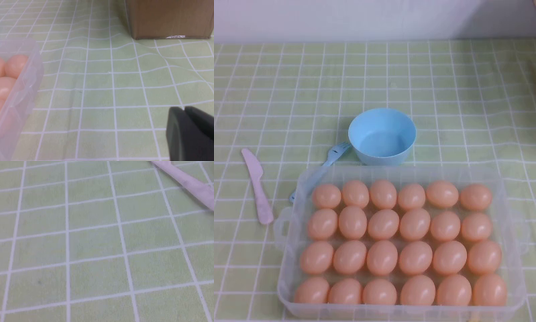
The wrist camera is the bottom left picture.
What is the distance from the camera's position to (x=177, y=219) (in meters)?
0.299

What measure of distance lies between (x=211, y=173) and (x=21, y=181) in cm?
19.0

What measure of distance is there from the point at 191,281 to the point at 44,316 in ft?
0.337

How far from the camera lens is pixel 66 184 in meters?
0.356

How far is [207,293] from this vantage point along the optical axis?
24.3cm

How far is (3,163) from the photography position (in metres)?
0.400

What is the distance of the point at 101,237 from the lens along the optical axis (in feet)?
0.969

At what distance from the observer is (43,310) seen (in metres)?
0.250

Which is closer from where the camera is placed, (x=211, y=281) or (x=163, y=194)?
(x=211, y=281)

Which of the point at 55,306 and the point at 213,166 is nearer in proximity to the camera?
the point at 55,306

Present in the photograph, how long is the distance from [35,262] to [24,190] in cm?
10.2

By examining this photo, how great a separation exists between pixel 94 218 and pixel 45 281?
0.247 ft

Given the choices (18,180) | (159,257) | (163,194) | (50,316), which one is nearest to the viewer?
(50,316)

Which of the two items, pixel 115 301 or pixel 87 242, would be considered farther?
pixel 87 242

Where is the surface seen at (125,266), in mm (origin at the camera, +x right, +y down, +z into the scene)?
(14, 19, 269)

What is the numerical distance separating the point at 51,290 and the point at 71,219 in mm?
78

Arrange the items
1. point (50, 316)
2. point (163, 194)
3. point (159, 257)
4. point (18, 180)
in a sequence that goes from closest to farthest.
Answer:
point (50, 316)
point (159, 257)
point (163, 194)
point (18, 180)

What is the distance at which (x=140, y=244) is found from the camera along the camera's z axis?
283 mm

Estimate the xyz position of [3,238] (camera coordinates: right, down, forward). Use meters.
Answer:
(-0.088, -0.003, 0.310)

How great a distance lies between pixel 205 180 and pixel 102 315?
0.555 feet

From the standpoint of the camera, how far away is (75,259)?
281mm

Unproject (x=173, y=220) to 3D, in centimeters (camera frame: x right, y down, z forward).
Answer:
(5.5, -1.7, 29.8)

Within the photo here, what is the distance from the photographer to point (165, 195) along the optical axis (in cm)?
32.4
